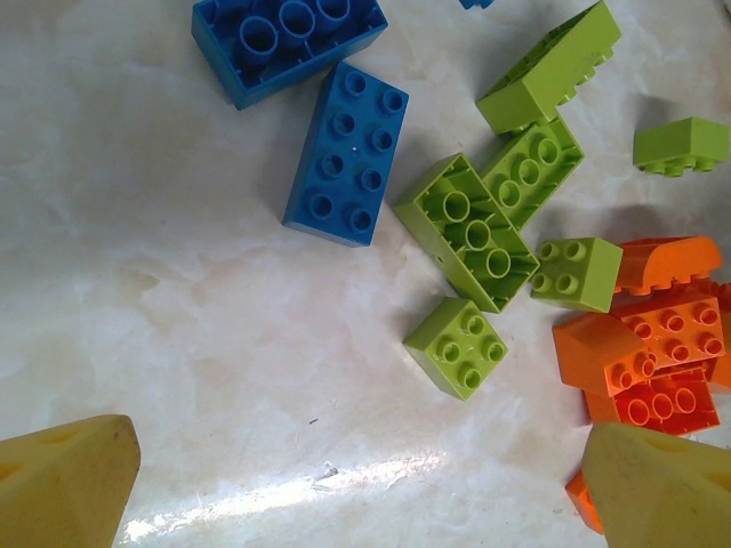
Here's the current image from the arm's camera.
fingertip move to the blue brick @ (340, 179)	Left by 0.01 m, up by 0.03 m and forward by 0.10 m.
sideways alignment to the square lime green brick @ (575, 279)	Right by 0.10 m.
end effector to the square lime green brick @ (575, 279) axial	0.12 m.
